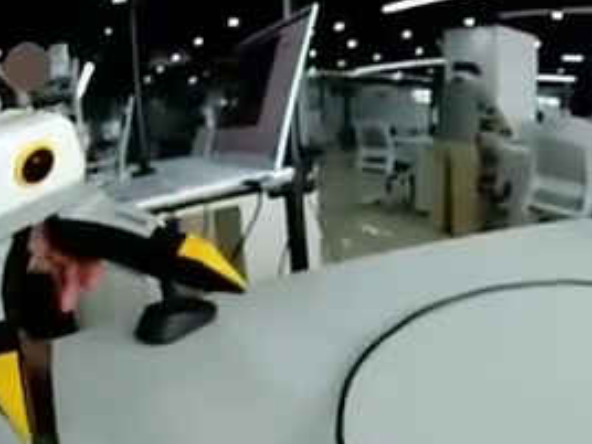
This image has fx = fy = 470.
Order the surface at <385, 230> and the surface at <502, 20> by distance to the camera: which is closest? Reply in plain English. Out of the surface at <385, 230> and the surface at <502, 20>, closest to the camera is the surface at <385, 230>.
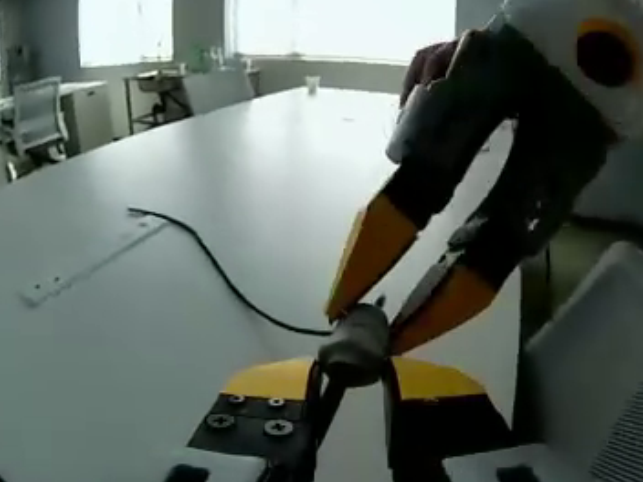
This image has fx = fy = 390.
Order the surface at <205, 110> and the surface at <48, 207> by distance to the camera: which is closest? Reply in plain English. Out of the surface at <205, 110> and the surface at <48, 207>, closest to the camera is the surface at <48, 207>.
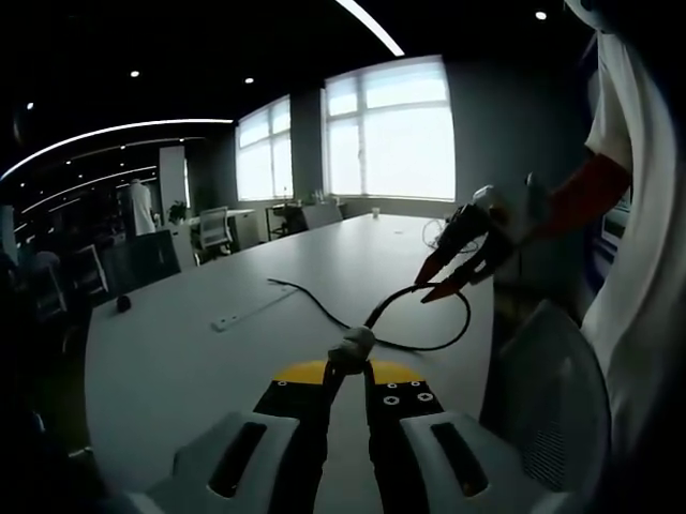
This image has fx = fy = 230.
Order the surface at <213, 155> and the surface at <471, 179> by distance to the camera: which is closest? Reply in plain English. Out of the surface at <213, 155> and the surface at <471, 179>, closest to the camera is the surface at <471, 179>.
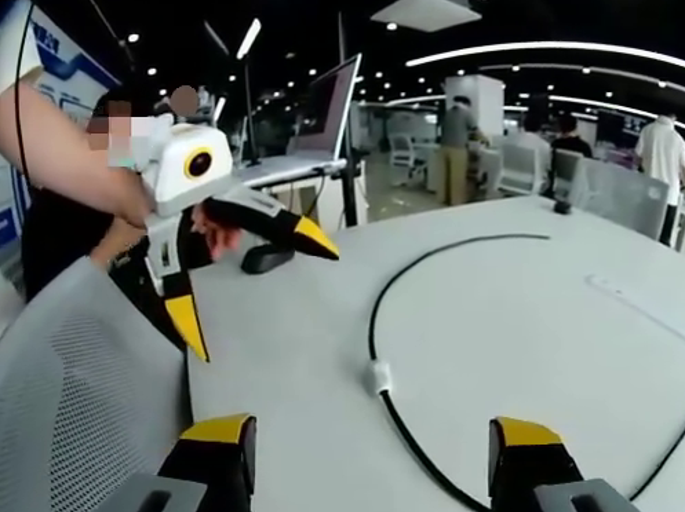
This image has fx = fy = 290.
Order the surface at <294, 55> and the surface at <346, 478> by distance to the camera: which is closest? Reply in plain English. Out of the surface at <294, 55> and the surface at <346, 478>, closest to the camera is the surface at <346, 478>.
